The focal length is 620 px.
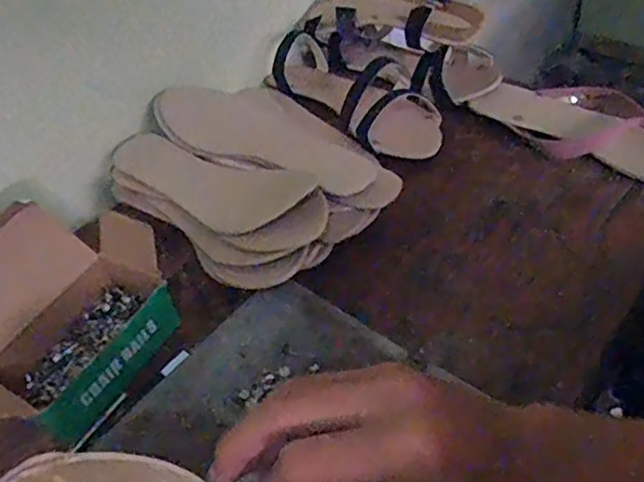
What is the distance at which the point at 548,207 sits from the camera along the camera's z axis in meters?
0.515

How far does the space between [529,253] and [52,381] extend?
371 millimetres

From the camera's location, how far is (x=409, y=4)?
590 millimetres

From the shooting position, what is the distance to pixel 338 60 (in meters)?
0.662

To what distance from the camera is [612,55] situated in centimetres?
123.1

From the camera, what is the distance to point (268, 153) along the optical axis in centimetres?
54.0

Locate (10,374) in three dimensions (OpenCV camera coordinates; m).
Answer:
(-0.225, 0.097, 0.457)

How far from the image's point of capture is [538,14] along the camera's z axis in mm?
1131

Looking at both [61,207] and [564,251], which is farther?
[61,207]

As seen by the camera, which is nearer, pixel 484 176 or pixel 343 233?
pixel 343 233

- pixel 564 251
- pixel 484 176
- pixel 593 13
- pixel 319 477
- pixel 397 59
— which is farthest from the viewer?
pixel 593 13

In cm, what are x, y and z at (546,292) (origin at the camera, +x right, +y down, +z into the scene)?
(17.0, 3.9, 46.6)

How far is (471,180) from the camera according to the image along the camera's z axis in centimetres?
55.0

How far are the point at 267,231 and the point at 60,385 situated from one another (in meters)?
0.185

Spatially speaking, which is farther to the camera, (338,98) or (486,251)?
(338,98)

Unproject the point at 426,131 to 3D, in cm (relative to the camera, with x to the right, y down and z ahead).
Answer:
(10.0, -10.4, 59.4)

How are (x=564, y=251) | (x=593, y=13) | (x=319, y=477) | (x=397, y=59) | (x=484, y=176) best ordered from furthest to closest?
(x=593, y=13)
(x=397, y=59)
(x=484, y=176)
(x=564, y=251)
(x=319, y=477)

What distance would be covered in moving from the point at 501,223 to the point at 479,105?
0.130 meters

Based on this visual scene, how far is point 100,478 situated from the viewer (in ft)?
0.860

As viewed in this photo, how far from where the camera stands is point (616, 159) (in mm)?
525

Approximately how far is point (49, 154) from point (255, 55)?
236 millimetres

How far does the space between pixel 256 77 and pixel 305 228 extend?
0.281 meters

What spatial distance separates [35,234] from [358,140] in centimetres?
28.9
